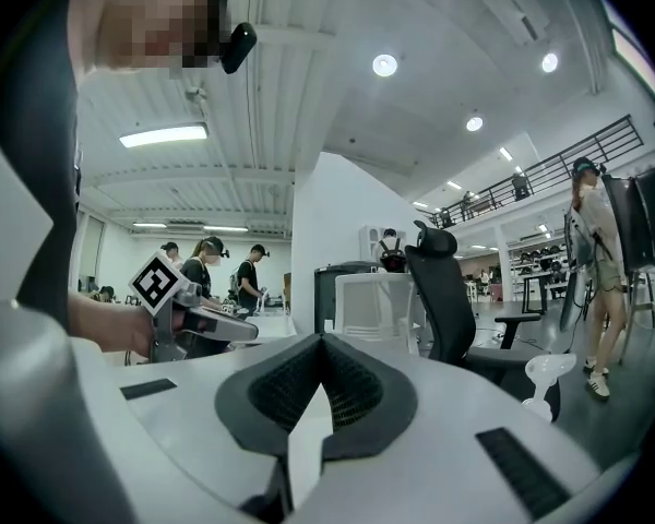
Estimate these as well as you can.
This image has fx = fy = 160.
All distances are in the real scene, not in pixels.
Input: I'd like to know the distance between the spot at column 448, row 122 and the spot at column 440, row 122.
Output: 0.24 meters
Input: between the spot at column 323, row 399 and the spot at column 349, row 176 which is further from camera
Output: the spot at column 349, row 176
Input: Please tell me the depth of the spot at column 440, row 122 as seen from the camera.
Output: 3.35 meters
